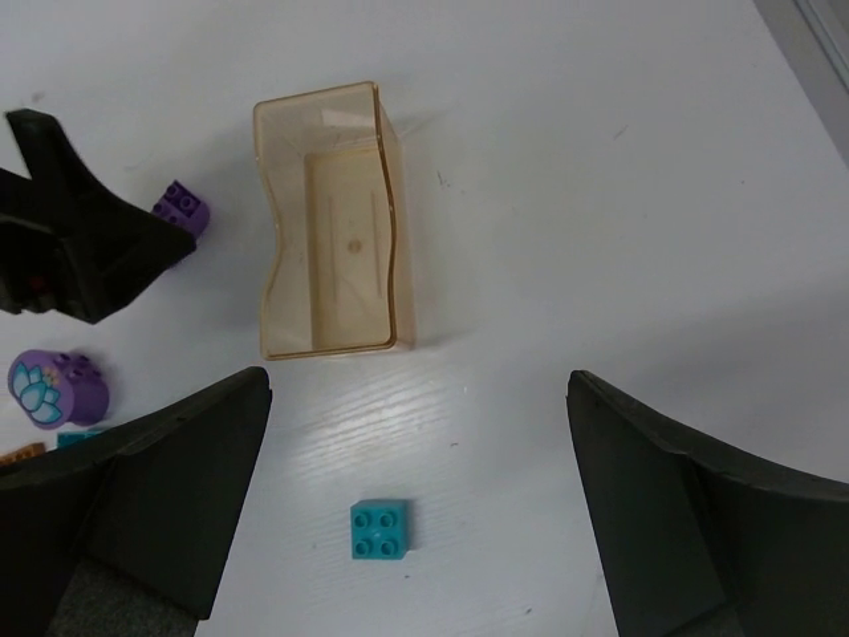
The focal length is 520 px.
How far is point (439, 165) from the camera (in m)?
0.360
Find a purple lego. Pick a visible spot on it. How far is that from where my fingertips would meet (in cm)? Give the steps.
Where the fingertips would meet: pixel (415, 381), depth ≈ 14.9 cm
Purple lego: pixel (60, 388), depth ≈ 35.3 cm
Ahead = object depth − fingertip depth = 35.3 − 14.9 = 20.4 cm
Right of the fingertips ≈ -25.2 cm
Down from the fingertips ≈ 3.1 cm
Total distance = √(ahead² + right² + down²) = √(20.4² + (-25.2)² + 3.1²) = 32.6 cm
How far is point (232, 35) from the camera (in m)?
0.406
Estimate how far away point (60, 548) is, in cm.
6.8
